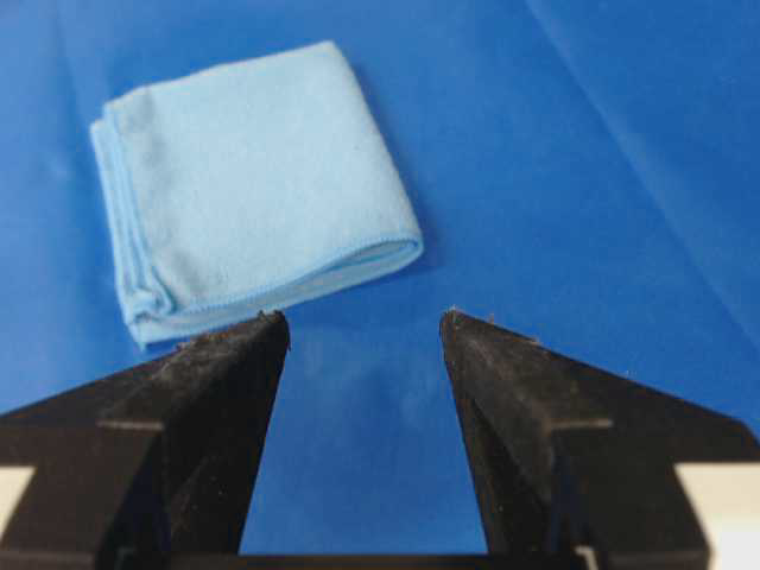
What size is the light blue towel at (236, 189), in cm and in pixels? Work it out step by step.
True size ≈ 14.6 cm
Edges: (109, 227), (384, 146)
Apparent size = √((384 − 109)² + (227 − 146)²) = 287 px
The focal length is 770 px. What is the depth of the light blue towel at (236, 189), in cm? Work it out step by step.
Depth = focal length × true size ÷ apparent size = 770 × 14.6 ÷ 287 = 39.2 cm
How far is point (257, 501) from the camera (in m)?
0.329
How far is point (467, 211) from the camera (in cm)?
39.3
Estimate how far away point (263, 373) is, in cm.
13.3
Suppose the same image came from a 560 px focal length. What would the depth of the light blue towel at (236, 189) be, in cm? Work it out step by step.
Depth = focal length × true size ÷ apparent size = 560 × 14.6 ÷ 287 = 28.5 cm
